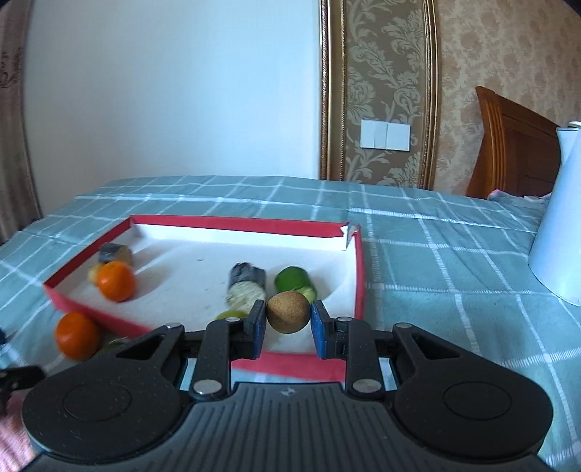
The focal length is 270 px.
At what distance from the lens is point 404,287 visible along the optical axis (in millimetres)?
262

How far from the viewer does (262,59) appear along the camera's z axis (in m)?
0.710

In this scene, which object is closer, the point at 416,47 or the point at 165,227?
the point at 165,227

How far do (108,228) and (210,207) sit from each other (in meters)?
0.193

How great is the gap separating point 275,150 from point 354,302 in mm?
720

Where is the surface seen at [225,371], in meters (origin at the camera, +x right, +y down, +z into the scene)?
(-0.016, 0.033, 0.063)

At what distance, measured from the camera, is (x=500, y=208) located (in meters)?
0.483

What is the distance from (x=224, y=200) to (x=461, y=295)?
41.2 cm

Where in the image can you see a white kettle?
(559, 217)

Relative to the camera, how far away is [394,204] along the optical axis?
0.474m

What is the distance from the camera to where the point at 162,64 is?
0.681 metres

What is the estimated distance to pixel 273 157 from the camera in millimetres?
862

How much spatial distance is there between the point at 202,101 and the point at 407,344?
892 millimetres

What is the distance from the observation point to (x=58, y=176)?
795 mm

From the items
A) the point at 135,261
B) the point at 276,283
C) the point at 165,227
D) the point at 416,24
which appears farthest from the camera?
the point at 416,24

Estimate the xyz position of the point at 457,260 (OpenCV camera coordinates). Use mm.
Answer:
(221, 24, 304)

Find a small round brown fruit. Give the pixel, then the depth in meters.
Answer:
(288, 311), 0.126 meters

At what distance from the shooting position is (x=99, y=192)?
22.82 inches

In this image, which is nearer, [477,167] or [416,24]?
[416,24]

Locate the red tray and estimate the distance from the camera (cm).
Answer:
(236, 226), 33.3 cm
